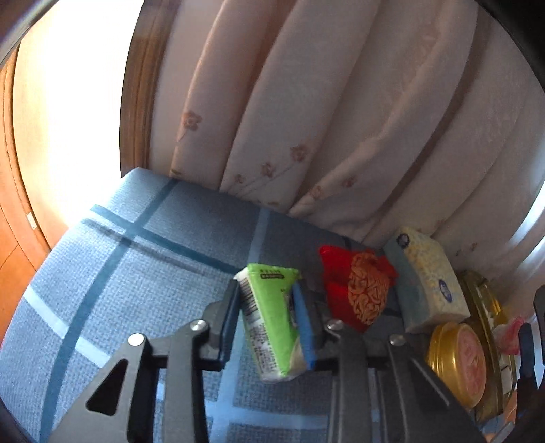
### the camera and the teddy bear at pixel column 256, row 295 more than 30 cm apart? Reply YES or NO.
I'd need a view that shows the teddy bear, and this one doesn't.

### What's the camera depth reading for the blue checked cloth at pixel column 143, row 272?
That's 13.9 cm.

